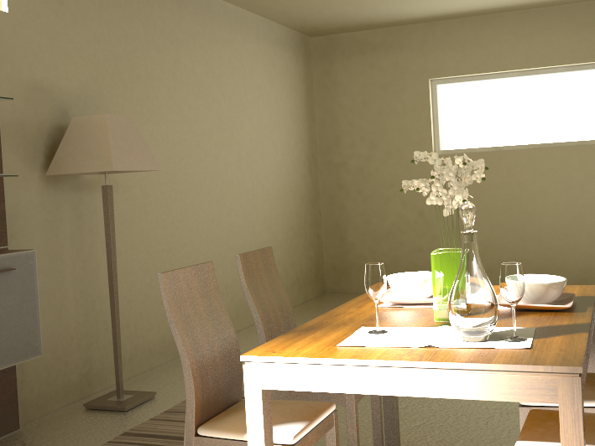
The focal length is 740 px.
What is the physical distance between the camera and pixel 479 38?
781 centimetres

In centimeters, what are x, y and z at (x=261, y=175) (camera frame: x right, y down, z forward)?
(-35, -47, 731)

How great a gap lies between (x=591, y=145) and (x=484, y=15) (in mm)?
1778

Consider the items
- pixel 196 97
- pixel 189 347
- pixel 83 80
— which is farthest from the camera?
pixel 196 97

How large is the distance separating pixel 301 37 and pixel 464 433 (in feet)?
18.4

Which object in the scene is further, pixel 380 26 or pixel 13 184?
pixel 380 26

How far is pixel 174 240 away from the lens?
5914 mm

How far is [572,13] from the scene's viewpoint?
24.3 feet

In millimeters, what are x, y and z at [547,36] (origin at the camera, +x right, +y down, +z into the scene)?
(2596, -1939, 7527)

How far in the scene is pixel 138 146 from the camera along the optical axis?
183 inches

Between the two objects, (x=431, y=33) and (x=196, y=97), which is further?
(x=431, y=33)

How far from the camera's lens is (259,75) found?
7.34 m

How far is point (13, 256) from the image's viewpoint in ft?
12.8

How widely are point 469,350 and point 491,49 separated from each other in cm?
623

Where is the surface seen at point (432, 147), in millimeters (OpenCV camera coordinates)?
(1488, -836, 8103)

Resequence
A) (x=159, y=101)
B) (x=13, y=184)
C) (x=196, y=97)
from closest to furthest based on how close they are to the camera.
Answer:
(x=13, y=184)
(x=159, y=101)
(x=196, y=97)

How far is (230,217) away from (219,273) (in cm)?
53

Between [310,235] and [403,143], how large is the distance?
1.46 meters

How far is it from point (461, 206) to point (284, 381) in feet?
2.47

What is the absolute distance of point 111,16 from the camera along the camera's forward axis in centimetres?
526

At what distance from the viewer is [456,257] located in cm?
256

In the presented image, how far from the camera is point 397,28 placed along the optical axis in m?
8.17

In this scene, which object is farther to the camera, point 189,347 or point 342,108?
point 342,108
